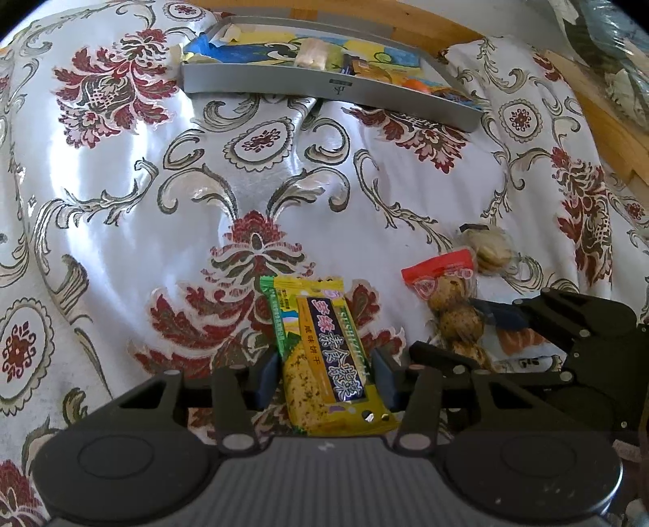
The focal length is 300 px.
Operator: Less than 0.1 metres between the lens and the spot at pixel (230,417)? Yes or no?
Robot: yes
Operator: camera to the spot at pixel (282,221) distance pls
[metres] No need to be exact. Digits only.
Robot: 0.23
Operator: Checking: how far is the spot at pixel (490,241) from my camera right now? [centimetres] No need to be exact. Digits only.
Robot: 24
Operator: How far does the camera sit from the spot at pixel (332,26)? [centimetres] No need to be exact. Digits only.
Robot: 37
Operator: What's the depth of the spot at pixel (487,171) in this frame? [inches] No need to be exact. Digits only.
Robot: 11
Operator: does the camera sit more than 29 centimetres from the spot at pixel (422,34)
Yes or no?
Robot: yes
